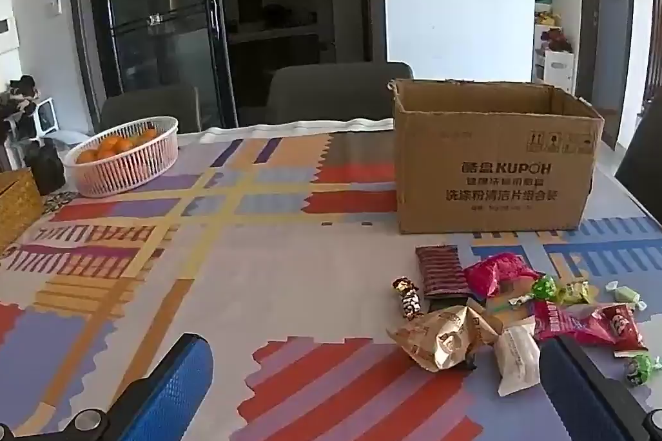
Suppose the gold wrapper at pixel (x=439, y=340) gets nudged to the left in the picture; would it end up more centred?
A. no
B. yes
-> B
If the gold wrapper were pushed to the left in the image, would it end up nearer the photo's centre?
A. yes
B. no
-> A
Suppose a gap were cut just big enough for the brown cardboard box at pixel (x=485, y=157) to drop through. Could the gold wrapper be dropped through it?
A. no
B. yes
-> B
